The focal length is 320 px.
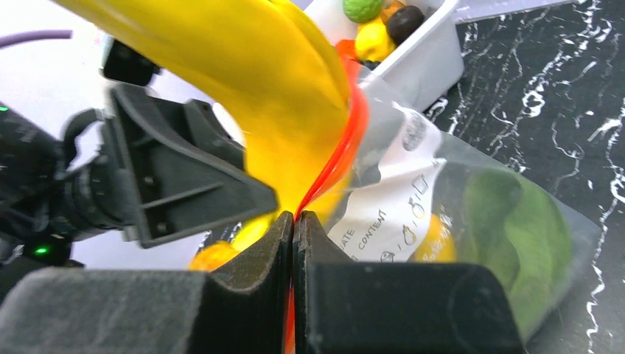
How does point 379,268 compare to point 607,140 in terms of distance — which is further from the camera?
point 607,140

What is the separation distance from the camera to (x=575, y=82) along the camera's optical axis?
0.403m

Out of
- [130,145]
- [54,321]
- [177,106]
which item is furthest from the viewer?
[177,106]

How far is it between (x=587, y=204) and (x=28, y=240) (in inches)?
20.17

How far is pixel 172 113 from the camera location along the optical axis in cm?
23.1

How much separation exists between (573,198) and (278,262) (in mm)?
390

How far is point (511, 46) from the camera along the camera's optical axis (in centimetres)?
48.6

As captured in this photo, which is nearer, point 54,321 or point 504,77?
point 54,321

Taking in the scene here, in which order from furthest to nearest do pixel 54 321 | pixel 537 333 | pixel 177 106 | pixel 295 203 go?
pixel 537 333
pixel 177 106
pixel 295 203
pixel 54 321

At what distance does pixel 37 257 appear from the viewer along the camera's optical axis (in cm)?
23.1

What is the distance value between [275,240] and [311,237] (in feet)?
0.040

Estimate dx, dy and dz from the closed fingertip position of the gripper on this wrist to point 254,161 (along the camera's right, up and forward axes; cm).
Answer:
(-2.3, 2.7, 2.2)

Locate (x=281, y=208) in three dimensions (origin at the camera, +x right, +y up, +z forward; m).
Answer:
(-0.017, -0.015, 0.176)

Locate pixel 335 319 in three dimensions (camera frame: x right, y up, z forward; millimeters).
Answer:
(2, -14, 31)

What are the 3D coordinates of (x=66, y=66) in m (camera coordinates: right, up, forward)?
(-0.432, 0.199, 0.554)

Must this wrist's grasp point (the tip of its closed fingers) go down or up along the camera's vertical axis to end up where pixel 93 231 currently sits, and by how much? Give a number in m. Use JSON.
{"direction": "down", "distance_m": 0.022}

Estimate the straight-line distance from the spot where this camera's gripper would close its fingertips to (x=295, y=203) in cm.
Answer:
1.9

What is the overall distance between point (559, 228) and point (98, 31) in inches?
17.57

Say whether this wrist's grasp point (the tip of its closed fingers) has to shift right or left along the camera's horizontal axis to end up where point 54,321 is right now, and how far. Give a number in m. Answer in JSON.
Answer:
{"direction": "left", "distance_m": 0.017}

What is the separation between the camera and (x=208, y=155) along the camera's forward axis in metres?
0.189

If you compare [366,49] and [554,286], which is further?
[366,49]

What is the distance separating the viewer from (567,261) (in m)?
0.323

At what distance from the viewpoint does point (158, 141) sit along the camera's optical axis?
193mm

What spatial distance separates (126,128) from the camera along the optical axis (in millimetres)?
190

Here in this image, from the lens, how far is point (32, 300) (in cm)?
3.2

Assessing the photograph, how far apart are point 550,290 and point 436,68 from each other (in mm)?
316
